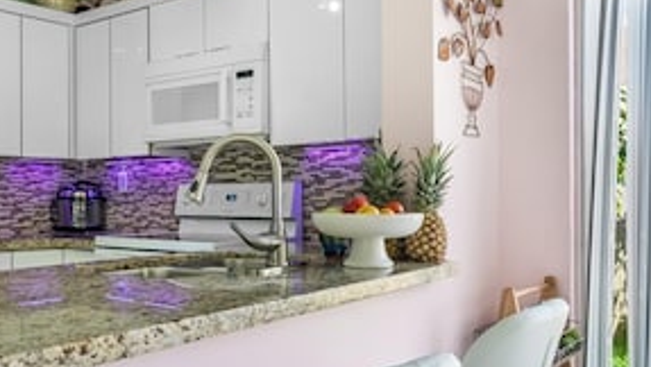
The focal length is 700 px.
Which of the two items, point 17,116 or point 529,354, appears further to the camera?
point 17,116

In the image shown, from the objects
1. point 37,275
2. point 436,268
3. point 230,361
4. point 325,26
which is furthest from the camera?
point 325,26

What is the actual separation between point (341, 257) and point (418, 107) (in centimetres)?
56

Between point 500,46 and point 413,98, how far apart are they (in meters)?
0.67

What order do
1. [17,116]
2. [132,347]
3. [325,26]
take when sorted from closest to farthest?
1. [132,347]
2. [325,26]
3. [17,116]

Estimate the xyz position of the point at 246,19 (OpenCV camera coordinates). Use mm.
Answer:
(-380, -765, 3266)

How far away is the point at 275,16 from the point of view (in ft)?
10.4

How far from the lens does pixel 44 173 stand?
4.16 meters

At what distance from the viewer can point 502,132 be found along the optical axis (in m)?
2.89

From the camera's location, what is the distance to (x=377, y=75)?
2866 millimetres

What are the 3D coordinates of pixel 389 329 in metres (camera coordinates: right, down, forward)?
(0.18, 0.43, 2.09)

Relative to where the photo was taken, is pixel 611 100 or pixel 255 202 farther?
pixel 255 202

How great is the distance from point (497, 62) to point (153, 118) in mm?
1757

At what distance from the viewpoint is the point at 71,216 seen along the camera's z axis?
4.09 metres

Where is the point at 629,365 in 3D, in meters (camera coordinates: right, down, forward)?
(1.07, 0.66, 2.66)

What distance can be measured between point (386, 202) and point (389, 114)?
0.34m

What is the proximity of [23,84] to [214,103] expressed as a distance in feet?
3.95

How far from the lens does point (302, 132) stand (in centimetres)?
309

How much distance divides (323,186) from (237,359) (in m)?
1.96

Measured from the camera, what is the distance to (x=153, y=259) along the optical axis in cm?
213

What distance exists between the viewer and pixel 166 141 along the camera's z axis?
359 centimetres

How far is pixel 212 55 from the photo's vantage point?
3.37 m

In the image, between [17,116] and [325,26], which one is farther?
[17,116]
